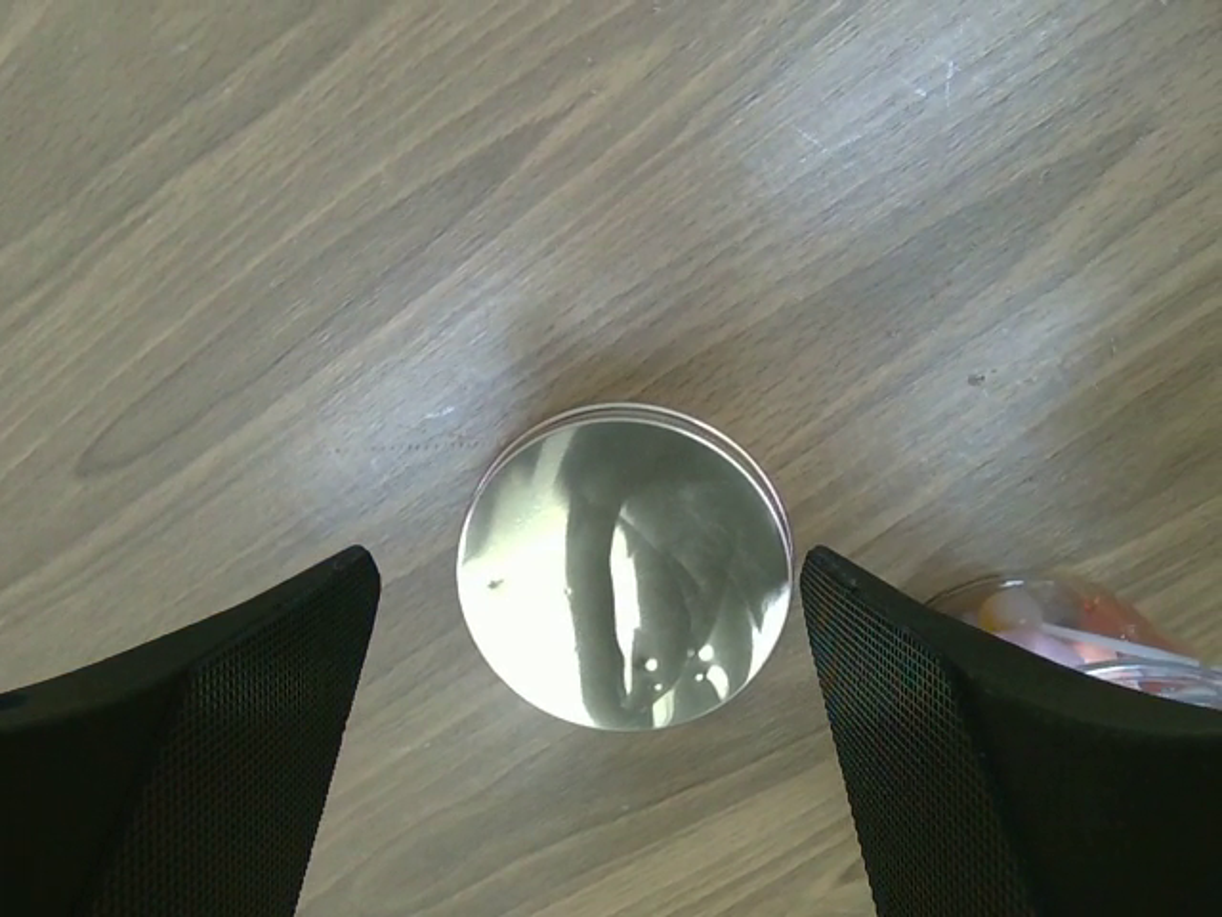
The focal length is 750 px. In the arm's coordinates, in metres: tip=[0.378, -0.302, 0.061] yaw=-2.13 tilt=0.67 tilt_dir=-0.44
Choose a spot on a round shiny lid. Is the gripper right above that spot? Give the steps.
Round shiny lid: at (625, 553)
Spot straight below the gripper: (600, 520)
Gap right in the image ≈ 0.005 m
Gap up in the image ≈ -0.008 m
Image right, in the arm's axes = (cos(yaw), sin(yaw)) = (cos(-2.13), sin(-2.13)) = (-0.531, -0.848)
Image up, in the arm's axes = (-sin(yaw), cos(yaw)) = (0.848, -0.531)
Move = gap right · image right + gap up · image up = 0.005 · (-0.531, -0.848) + (-0.008) · (0.848, -0.531) = (-0.009, 0.000) m
Target = tip + move = (0.378, -0.302) + (-0.009, 0.000) = (0.369, -0.302) m
Length of the move = √((-0.009)² + 0.000²) = 0.009 m
Lined up (within 0.02 m)? 0.009 < 0.02, so yes
